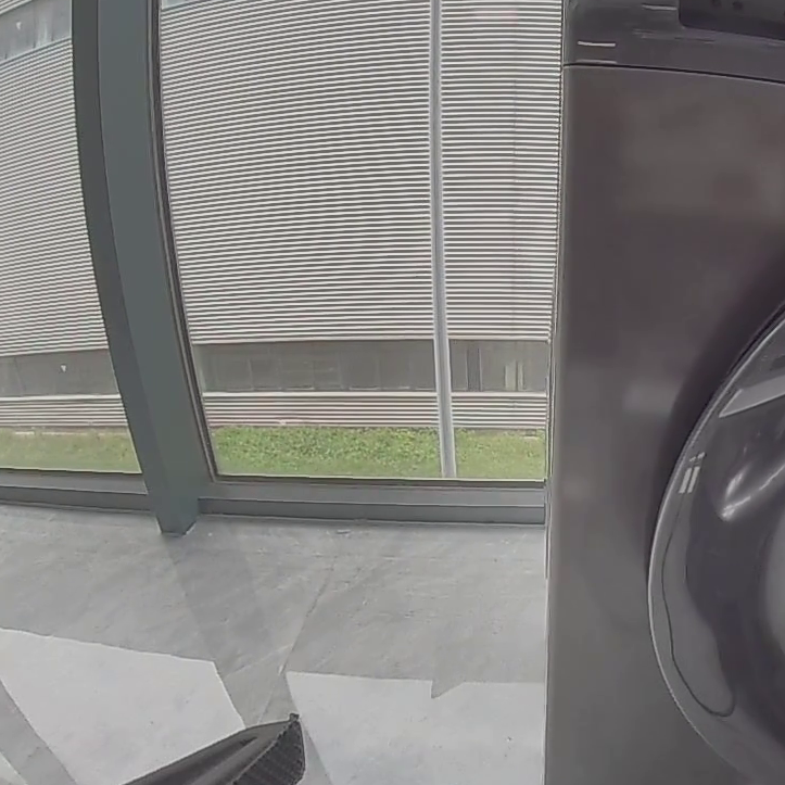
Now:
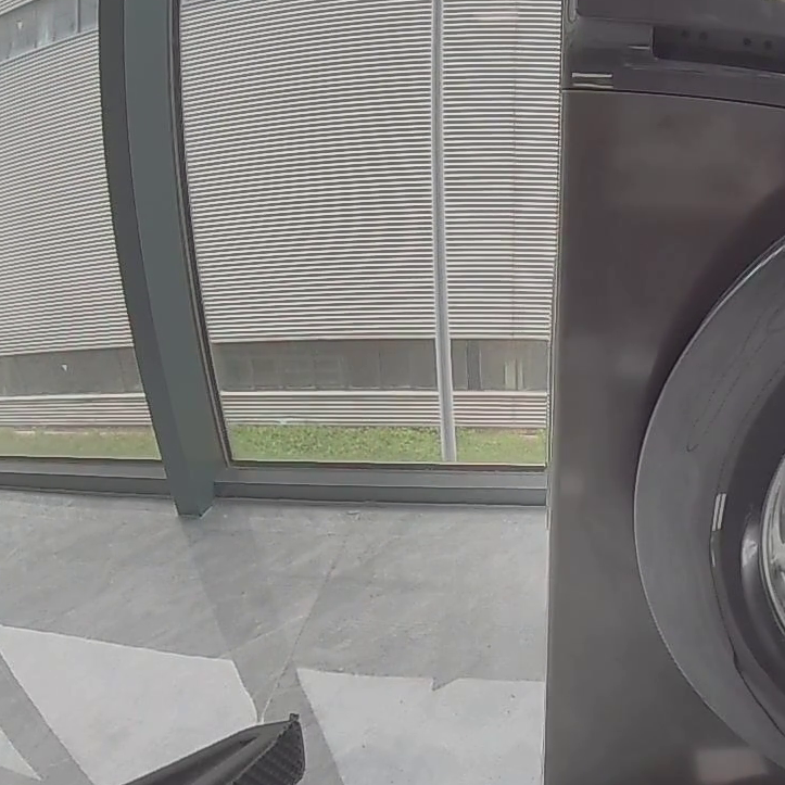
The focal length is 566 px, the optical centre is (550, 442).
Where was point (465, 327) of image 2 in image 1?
[464, 327]
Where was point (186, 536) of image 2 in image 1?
[169, 556]
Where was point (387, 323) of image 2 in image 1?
[384, 322]
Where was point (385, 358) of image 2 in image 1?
[384, 359]
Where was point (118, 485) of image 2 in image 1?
[100, 500]
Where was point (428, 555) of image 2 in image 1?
[421, 578]
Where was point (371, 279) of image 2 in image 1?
[361, 285]
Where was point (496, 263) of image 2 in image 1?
[496, 262]
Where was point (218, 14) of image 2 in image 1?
[213, 14]
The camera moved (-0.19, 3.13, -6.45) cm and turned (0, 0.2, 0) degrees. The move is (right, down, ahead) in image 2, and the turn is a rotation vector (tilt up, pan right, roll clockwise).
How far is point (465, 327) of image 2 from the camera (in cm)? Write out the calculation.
In image 1: (464, 327)
Lens distortion: small
With the camera's turn undone = (464, 327) rotated by (0, -0.2, 0) degrees = (462, 327)
Disparity in x = 462 - 465 = -3 px, too small to triangulate
Depth by eye ~ 112.6 cm
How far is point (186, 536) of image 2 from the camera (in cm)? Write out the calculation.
In image 1: (169, 556)
Lens distortion: too large to triangulate
Depth by eye ~ 107.1 cm
